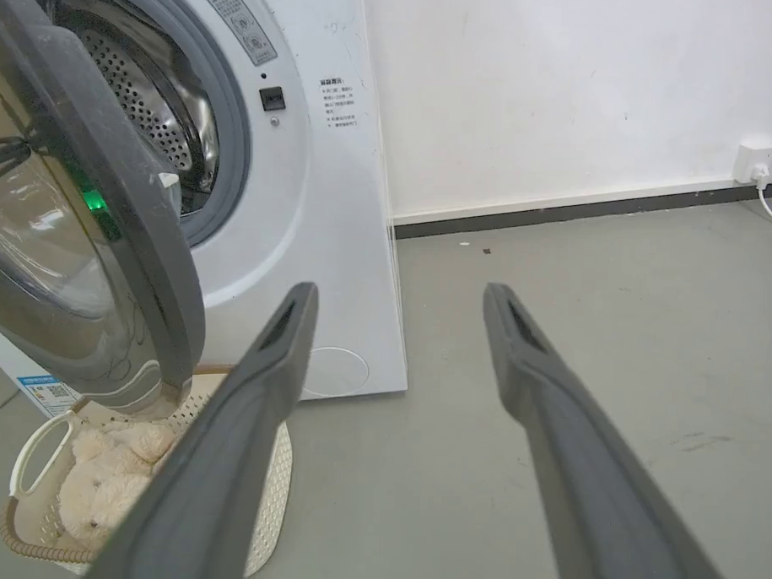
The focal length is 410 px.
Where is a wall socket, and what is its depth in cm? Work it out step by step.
Location: (760, 151)
Endpoints: (747, 183), (765, 139)
Apparent span = √((765 − 747)² + (183 − 139)²) = 48 px
Physical span ≈ 10.8 cm
Distance = focal length × physical span / apparent span = 410 × 10.8 / 48 = 92.2 cm
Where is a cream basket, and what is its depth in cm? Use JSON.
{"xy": [33, 533], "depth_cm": 42.4}
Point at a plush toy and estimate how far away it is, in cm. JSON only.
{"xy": [115, 453], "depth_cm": 48.3}
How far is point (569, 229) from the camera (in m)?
1.03
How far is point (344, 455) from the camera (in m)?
0.60
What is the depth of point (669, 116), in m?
0.93
